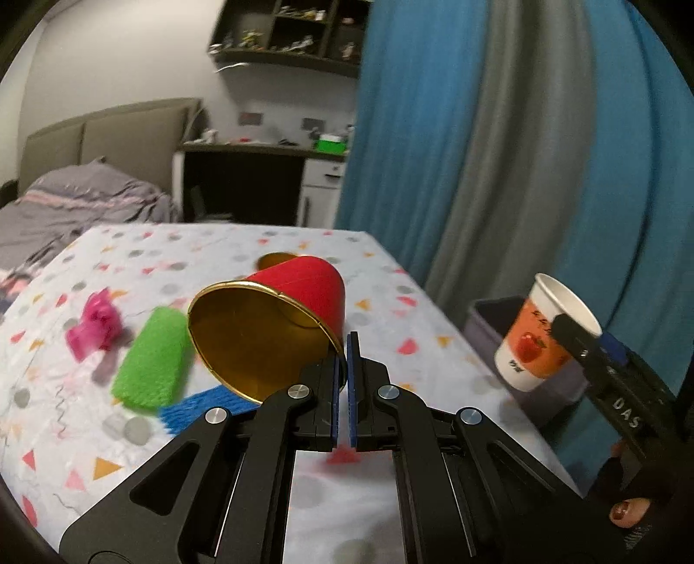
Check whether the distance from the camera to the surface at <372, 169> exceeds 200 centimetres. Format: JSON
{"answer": false}
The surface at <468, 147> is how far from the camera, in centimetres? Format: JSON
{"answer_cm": 51.1}
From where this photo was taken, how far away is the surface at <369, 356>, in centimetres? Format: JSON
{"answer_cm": 30.2}
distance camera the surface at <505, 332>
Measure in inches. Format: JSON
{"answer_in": 18.6}
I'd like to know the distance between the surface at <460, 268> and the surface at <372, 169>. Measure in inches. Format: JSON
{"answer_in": 25.1}
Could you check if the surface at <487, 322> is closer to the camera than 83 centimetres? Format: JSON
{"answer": true}
